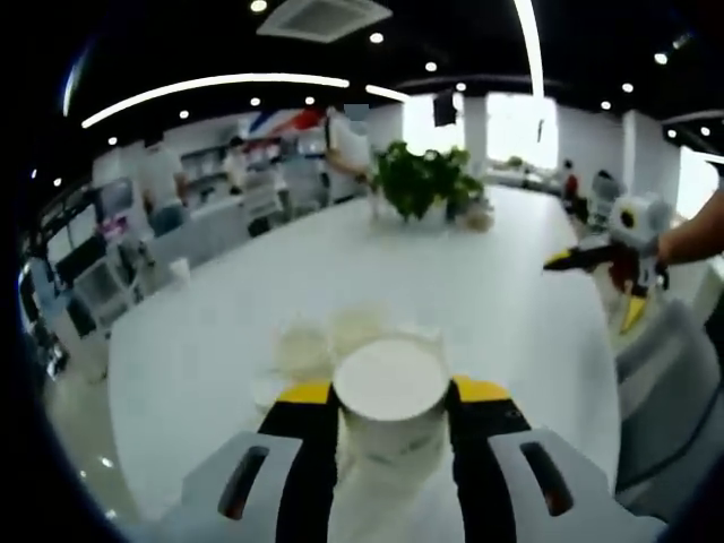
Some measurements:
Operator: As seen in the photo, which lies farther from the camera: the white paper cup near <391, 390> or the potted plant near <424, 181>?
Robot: potted plant
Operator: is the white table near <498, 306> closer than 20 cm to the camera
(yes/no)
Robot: no
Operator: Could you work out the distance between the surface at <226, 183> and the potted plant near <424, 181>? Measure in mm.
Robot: 4574
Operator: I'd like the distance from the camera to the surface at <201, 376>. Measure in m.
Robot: 0.304
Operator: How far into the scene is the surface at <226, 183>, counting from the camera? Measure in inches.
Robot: 142.2
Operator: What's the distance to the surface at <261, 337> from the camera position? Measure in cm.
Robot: 39.7
